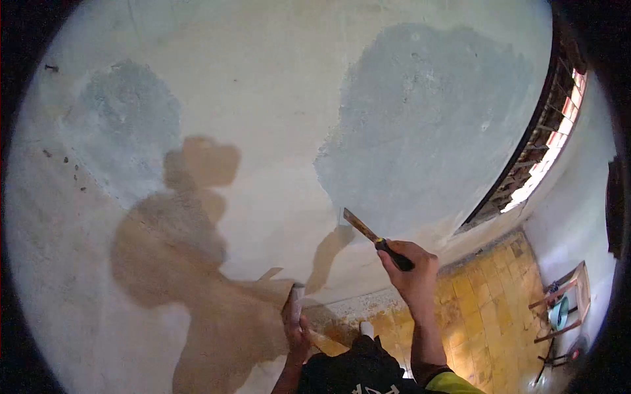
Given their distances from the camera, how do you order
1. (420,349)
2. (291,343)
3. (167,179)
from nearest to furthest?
(167,179) < (420,349) < (291,343)

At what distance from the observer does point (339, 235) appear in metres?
0.503

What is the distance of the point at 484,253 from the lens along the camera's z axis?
4.595 ft

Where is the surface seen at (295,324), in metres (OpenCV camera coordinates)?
(-0.044, 0.289, 0.437)

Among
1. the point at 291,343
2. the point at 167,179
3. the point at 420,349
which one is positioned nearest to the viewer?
the point at 167,179

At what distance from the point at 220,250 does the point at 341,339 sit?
121.6 cm

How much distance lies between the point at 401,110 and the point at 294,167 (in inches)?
6.85

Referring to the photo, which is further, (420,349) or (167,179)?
(420,349)

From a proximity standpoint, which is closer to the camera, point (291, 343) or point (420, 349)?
point (420, 349)

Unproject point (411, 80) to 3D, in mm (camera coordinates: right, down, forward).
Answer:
(125, -162, 198)

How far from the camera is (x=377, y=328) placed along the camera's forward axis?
1255 millimetres

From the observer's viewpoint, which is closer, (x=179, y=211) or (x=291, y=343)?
(x=179, y=211)

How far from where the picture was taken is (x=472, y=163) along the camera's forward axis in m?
0.362

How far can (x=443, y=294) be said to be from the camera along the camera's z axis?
1.347 metres

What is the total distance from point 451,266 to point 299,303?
166.9 cm

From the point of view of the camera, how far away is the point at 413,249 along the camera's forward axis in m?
0.294

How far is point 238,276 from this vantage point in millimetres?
570

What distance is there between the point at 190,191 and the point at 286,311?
1.184 feet

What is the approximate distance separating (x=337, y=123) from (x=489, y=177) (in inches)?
21.19

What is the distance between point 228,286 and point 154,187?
0.439 m

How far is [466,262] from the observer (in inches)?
56.12

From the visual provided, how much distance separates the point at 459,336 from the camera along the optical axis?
3.422 ft

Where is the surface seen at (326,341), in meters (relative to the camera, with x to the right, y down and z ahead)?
(0.093, 0.951, 1.196)
